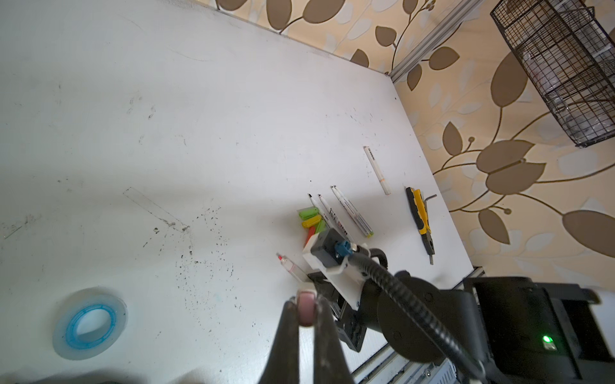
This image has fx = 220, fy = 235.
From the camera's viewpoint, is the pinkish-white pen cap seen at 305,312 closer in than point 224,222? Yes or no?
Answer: yes
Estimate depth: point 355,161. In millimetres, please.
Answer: 541 millimetres
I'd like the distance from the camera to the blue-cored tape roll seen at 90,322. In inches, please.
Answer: 8.5 inches
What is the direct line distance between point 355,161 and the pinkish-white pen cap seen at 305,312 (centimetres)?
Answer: 48.4 centimetres
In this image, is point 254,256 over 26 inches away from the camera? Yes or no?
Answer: no
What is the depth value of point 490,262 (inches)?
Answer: 26.8 inches
